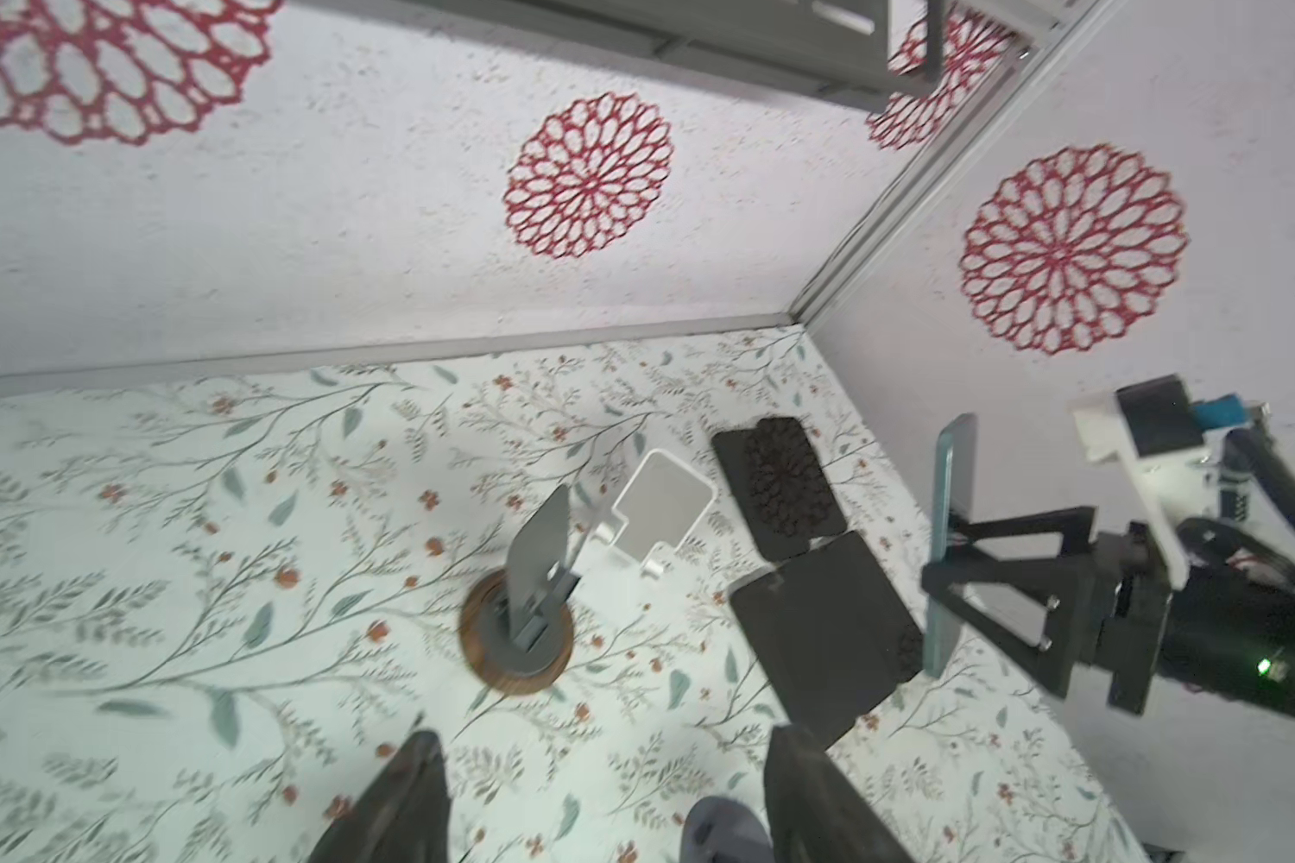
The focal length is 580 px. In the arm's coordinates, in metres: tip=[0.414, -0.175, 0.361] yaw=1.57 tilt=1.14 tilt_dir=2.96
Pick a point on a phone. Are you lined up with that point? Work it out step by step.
Phone: at (955, 471)
Where the gripper would land, going straight down: (394, 861)
Error right in the picture ≈ 0.263 m
Error up in the picture ≈ 0.173 m
Picture right, in the arm's axes = (cos(yaw), sin(yaw)) = (cos(1.57), sin(1.57)) = (0.001, 1.000)
Picture up, in the arm's axes = (-sin(yaw), cos(yaw)) = (-1.000, 0.001)
Move = error right × picture right + error up × picture up = 0.263 × (0.001, 1.000) + 0.173 × (-1.000, 0.001) = (-0.173, 0.263) m
Goal = tip + move = (0.414, -0.175) + (-0.173, 0.263) = (0.241, 0.088) m
Length of the move = √((-0.173)² + 0.263²) = 0.315 m
Lined up (within 0.02 m)? 0.315 ≥ 0.02, so no
